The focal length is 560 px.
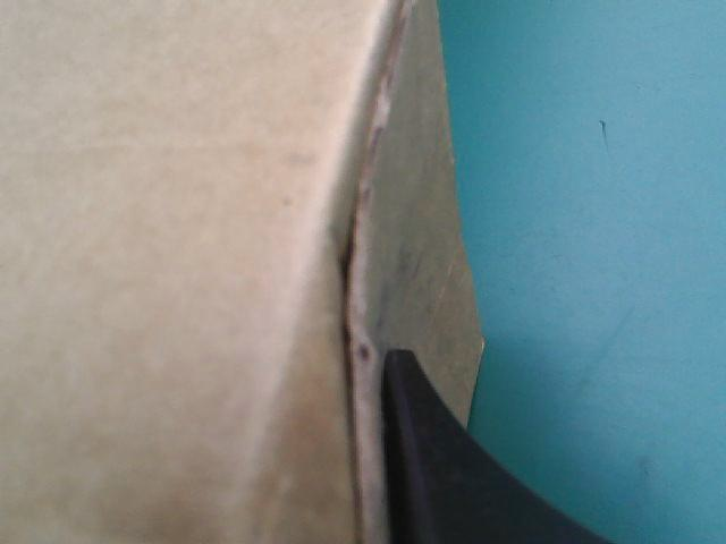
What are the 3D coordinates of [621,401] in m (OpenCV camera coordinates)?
(0.094, 0.057, 0.205)

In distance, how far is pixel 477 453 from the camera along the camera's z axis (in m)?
0.081

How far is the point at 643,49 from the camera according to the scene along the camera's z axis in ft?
0.801

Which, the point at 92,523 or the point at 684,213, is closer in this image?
the point at 92,523

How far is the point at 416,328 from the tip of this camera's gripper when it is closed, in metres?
0.021

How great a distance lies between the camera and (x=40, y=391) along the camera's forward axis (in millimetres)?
72

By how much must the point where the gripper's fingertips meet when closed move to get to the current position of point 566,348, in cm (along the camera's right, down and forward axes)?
(7.8, 0.8, 9.5)

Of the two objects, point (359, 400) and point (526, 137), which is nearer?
point (359, 400)

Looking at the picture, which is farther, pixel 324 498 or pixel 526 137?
pixel 526 137

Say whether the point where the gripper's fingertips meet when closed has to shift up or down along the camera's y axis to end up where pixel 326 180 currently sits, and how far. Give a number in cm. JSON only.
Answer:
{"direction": "up", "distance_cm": 4.2}

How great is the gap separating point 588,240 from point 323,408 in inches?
7.13

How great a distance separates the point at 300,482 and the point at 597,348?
17.2 cm

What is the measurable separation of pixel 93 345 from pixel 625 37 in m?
0.254

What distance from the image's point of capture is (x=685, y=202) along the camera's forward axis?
0.218 metres

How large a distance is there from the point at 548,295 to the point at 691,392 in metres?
0.058

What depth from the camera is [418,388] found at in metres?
0.101

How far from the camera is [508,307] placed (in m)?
0.231

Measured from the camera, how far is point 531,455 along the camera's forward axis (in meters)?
0.211

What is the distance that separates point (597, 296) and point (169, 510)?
7.60 inches

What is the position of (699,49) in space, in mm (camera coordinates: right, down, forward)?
(140, -82, 234)

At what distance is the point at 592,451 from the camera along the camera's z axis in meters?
0.203

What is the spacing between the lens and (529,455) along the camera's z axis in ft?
0.692

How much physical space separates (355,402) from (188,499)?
2.8 cm

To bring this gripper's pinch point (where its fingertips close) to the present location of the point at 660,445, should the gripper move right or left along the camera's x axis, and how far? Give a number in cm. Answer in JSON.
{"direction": "right", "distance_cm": 10.2}

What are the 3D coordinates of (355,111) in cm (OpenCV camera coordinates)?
(-0.1, -2.2, 9.3)
